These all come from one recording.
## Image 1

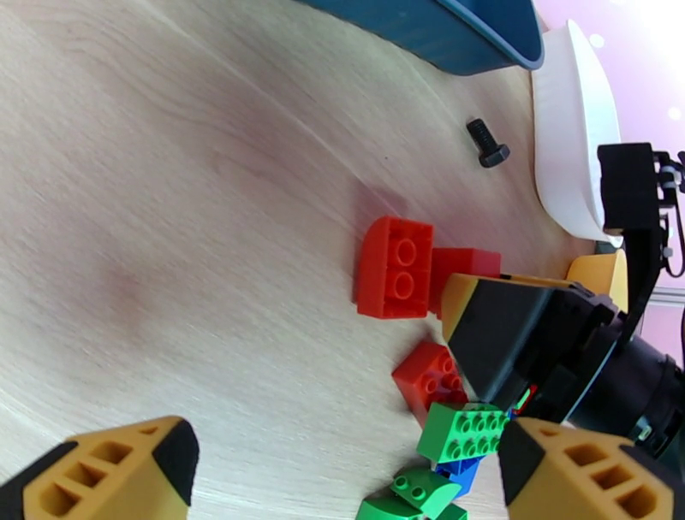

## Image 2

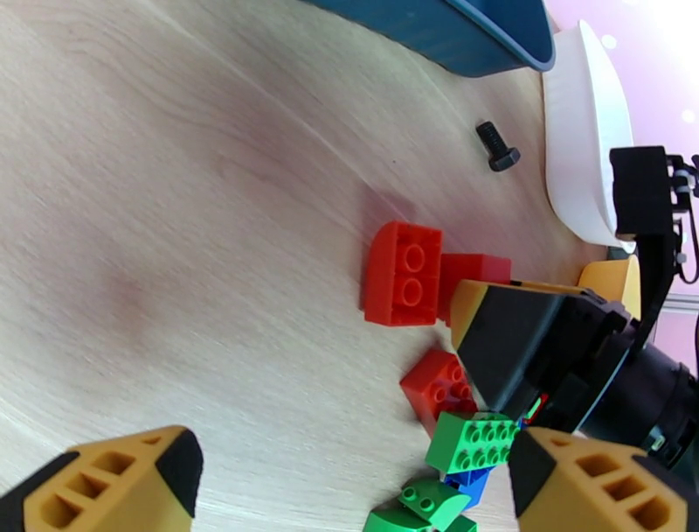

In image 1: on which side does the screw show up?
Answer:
Right
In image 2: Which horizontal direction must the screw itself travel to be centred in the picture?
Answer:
Left
